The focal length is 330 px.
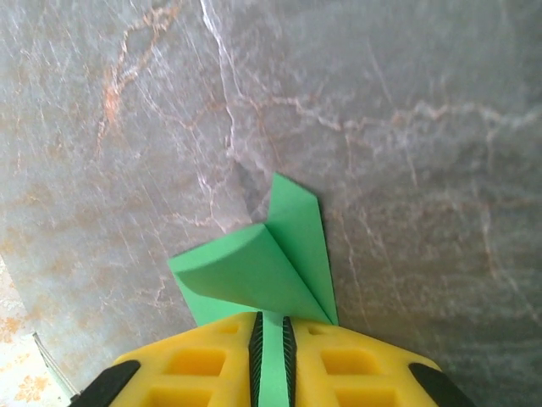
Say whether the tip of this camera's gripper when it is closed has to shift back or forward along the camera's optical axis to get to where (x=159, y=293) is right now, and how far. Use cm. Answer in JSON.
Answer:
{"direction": "forward", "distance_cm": 5.5}

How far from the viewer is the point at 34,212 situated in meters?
0.261

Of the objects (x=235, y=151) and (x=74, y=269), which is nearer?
(x=235, y=151)

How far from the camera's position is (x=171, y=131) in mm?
99

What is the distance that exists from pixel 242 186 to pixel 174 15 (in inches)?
1.79

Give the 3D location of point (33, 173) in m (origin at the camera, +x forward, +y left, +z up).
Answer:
(0.223, 0.164, 0.019)

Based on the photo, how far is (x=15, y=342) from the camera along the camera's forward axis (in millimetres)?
618

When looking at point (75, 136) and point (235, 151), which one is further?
point (75, 136)

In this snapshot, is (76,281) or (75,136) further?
(76,281)

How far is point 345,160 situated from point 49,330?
1.753 feet

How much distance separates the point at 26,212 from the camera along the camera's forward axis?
0.921 feet

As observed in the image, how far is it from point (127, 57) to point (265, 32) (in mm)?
57

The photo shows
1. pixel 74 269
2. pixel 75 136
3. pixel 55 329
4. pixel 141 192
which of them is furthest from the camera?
pixel 55 329

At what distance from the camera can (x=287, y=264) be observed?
0.265 ft

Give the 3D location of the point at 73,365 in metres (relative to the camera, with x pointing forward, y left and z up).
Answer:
(0.414, 0.254, -0.207)

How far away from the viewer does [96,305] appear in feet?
0.759

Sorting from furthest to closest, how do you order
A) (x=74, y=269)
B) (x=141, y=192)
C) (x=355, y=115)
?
(x=74, y=269) > (x=141, y=192) > (x=355, y=115)

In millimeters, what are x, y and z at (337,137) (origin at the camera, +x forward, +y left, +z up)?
(64, -12, 12)

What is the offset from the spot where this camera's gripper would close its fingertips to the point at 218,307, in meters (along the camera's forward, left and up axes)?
(0.017, 0.019, 0.000)

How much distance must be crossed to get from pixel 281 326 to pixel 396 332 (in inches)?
1.29

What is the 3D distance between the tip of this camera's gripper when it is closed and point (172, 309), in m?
0.069

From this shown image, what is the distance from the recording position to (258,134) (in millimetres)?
77

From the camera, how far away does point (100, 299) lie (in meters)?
0.219

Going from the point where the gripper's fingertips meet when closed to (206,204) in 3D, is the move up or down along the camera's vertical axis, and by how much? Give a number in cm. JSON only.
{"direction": "up", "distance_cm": 3.4}

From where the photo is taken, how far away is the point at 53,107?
15.6 cm

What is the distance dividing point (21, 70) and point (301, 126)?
176mm
